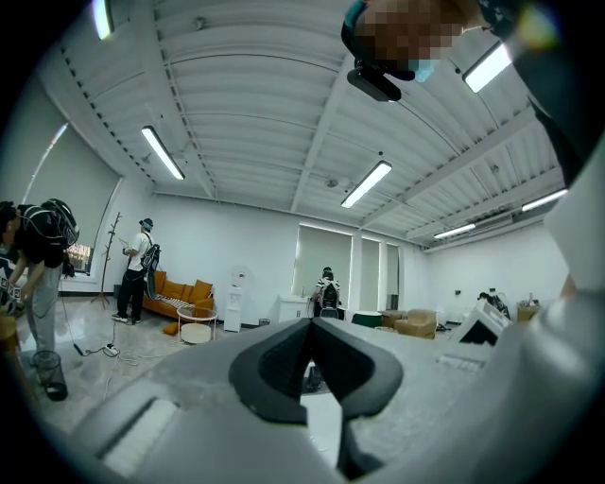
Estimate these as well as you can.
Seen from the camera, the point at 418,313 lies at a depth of two hundred twelve centimetres.
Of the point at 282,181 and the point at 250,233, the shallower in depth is the point at 282,181.
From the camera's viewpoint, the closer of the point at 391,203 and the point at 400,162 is the point at 400,162.
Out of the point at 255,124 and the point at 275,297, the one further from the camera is the point at 275,297.
